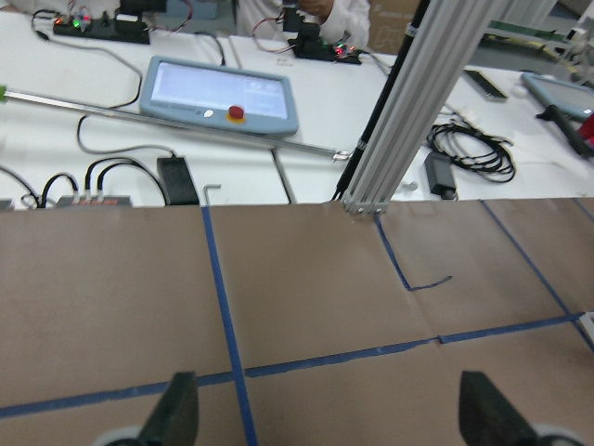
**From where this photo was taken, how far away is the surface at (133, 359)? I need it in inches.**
16.5

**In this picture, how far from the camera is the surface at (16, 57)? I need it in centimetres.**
81.2

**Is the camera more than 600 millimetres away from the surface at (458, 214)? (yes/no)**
Yes

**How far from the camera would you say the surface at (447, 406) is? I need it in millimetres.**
473

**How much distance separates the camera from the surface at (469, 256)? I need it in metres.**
0.649

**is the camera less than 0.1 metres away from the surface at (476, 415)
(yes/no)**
No

